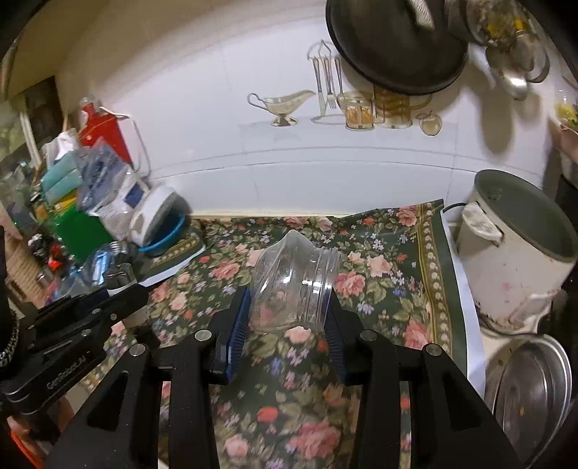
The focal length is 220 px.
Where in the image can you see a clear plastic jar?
(294, 285)

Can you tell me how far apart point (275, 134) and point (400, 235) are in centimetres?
32.3

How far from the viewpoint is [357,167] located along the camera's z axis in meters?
0.402

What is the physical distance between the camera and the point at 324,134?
0.377m

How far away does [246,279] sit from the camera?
0.423 metres

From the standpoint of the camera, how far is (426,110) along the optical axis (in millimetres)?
282

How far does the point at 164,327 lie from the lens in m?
0.355

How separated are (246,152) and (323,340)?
15.34 inches

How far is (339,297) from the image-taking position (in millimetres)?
356

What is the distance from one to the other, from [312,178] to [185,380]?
439 mm

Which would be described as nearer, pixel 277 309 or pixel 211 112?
pixel 277 309

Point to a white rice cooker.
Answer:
(513, 253)

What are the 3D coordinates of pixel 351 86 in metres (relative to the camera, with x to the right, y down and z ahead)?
(0.116, -0.261, 0.301)

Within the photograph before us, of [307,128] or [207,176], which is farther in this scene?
[207,176]

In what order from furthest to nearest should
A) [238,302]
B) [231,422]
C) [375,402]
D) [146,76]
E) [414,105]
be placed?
[146,76], [414,105], [231,422], [238,302], [375,402]

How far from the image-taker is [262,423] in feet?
0.712

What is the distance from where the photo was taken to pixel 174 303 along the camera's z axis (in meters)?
0.398

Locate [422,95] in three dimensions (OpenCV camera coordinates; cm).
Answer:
(23.7, -24.5, 26.4)

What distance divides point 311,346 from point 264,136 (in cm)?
38.9
